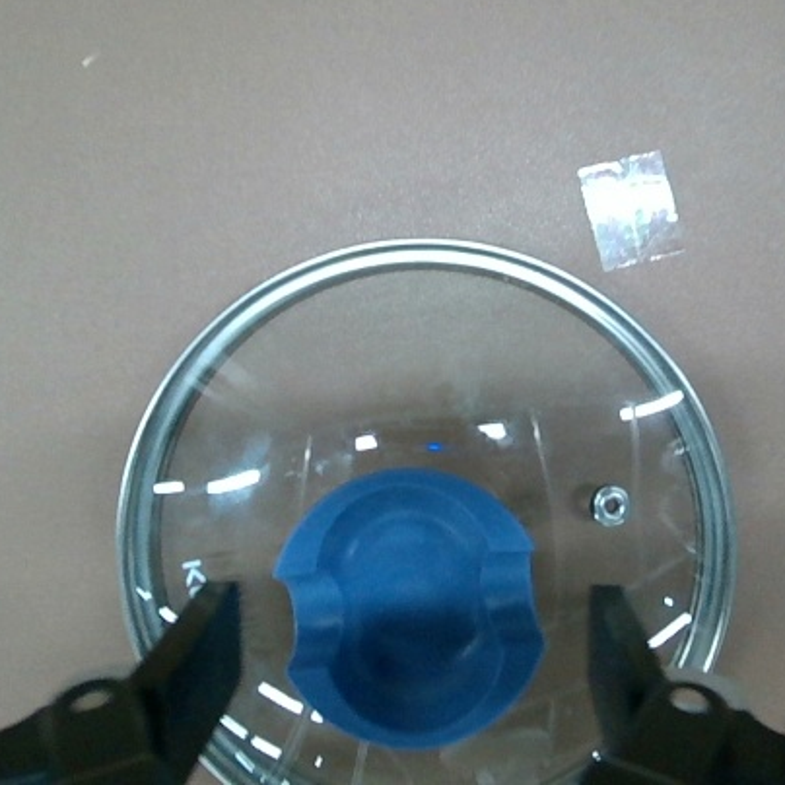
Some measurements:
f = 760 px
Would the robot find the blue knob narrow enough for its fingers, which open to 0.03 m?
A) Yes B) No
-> B
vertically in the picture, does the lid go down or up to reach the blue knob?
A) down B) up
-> A
